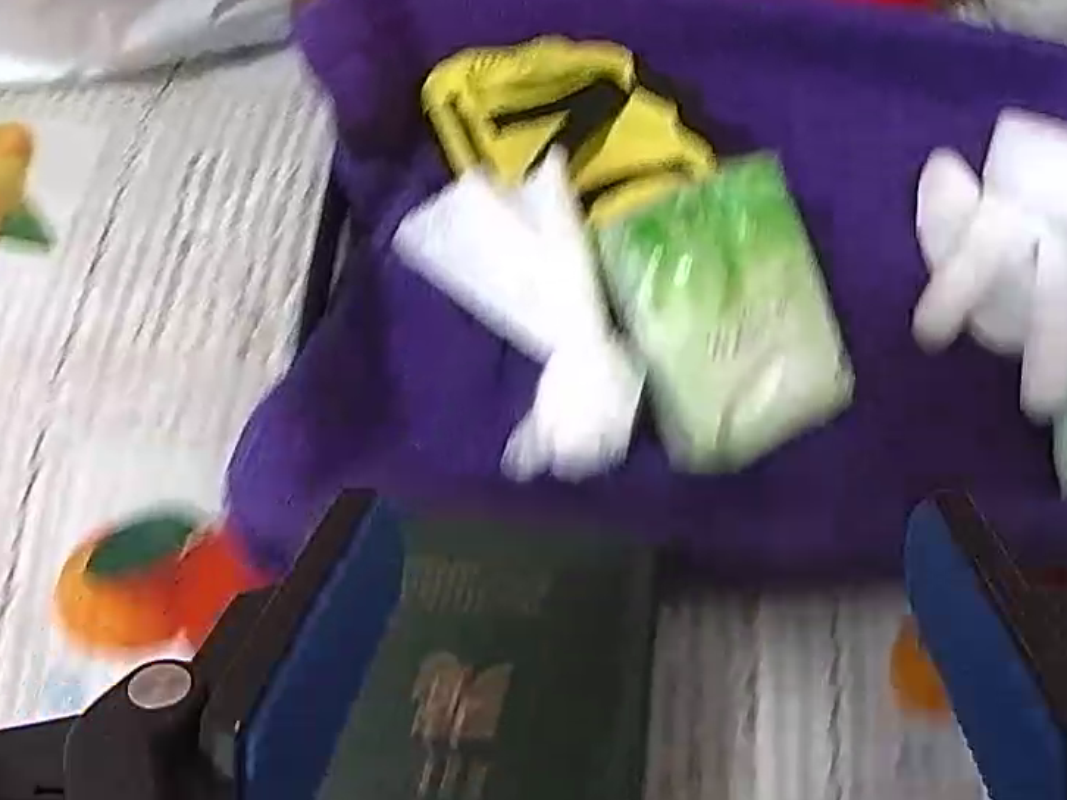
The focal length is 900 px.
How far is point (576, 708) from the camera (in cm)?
16.6
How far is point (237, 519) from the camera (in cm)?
20.6
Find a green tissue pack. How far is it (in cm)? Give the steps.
Location: (722, 302)
Endpoints: (681, 187), (774, 447)
Size in pixels = √((774 - 681)² + (447 - 187)²) = 276 px
Real size ≈ 7.7 cm
Depth = focal length · real size / size in pixels = 900 · 7.7 / 276 = 25.1 cm
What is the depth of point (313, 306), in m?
0.240
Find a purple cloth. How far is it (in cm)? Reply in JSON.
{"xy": [403, 402], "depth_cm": 25.4}
